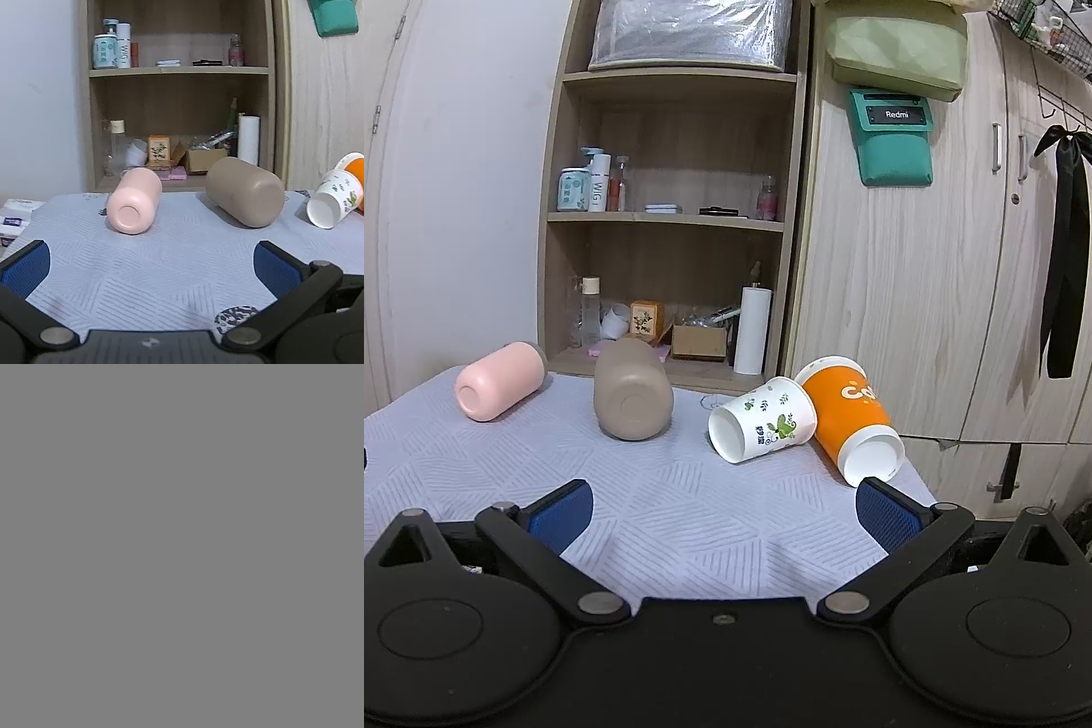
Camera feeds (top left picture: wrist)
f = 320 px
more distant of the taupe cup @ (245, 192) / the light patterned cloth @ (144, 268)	taupe cup
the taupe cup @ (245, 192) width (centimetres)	7.4
